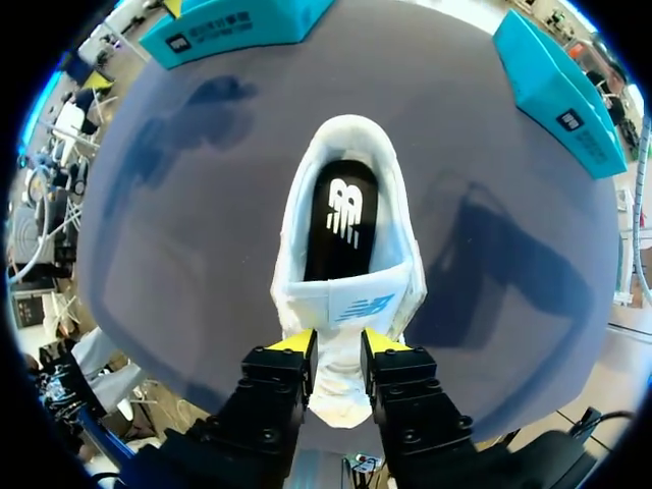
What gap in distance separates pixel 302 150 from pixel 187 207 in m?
0.170

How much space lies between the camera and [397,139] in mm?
227

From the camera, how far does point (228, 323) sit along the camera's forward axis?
0.229m

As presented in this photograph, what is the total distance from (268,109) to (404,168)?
7.66 inches

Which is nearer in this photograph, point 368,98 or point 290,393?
point 290,393

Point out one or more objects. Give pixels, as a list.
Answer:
- shoe tongue (351,307)
- insole (341,218)

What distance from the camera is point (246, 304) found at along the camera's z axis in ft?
0.751

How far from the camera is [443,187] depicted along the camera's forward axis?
0.741ft

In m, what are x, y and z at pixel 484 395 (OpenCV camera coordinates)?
(0.229, 0.231, 0.223)

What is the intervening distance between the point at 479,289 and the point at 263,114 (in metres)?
0.359

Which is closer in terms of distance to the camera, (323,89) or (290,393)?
(290,393)

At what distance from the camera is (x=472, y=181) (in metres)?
0.225

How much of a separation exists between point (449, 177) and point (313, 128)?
0.176 m

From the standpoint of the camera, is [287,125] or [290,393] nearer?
[290,393]

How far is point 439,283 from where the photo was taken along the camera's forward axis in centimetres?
22.6

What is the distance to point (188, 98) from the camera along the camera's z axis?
233mm

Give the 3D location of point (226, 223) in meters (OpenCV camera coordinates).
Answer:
(-0.136, -0.032, 0.230)

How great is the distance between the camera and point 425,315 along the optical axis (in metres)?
0.226
